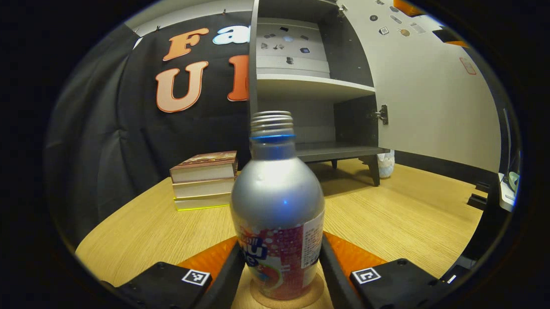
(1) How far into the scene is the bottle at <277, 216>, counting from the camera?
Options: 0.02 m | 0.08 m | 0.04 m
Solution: 0.08 m
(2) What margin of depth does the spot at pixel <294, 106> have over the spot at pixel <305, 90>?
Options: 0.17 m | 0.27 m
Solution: 0.17 m
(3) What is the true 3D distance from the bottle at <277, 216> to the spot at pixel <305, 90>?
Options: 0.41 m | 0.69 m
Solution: 0.41 m
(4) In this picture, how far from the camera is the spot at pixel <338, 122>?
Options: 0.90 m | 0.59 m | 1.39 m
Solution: 0.59 m
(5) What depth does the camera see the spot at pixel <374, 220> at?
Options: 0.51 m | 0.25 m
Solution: 0.25 m
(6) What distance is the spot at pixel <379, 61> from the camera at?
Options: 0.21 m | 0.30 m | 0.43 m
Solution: 0.30 m
